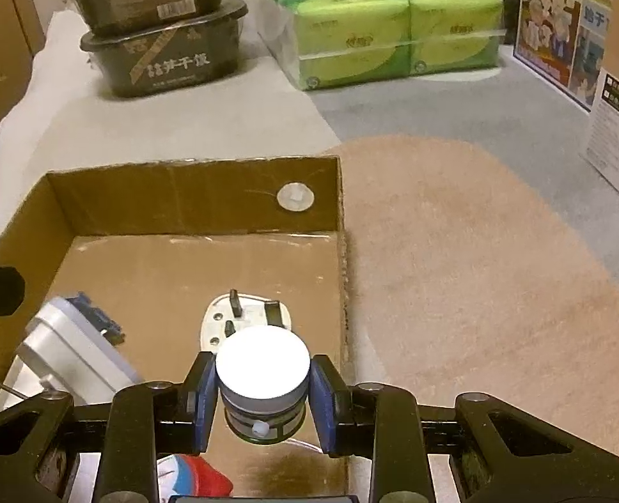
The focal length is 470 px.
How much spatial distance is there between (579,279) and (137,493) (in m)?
0.32

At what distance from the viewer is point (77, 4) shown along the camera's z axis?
0.46m

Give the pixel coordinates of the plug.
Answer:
(241,320)

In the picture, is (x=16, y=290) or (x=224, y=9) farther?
(x=224, y=9)

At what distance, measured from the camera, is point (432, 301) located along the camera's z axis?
0.963 feet

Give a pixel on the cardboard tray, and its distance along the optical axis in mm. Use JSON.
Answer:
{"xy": [194, 192], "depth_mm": 316}

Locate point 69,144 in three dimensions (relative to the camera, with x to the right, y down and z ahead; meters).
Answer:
(-0.262, -0.119, 0.469)

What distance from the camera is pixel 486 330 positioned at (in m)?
0.28

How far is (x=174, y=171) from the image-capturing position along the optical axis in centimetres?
30.5

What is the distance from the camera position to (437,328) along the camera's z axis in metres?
0.28

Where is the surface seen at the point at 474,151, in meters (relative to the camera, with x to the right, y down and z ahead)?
(0.150, -0.089, 0.408)

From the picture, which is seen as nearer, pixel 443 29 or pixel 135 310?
pixel 135 310

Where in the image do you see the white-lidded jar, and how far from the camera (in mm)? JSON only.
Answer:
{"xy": [262, 372], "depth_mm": 129}

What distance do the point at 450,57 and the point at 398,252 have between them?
31.4cm

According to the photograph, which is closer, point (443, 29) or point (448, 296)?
point (448, 296)

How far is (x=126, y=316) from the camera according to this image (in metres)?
0.29

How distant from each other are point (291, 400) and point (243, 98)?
43.8 centimetres

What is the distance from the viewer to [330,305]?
29.2 centimetres

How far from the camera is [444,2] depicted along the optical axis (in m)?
0.47

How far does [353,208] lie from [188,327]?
0.502ft
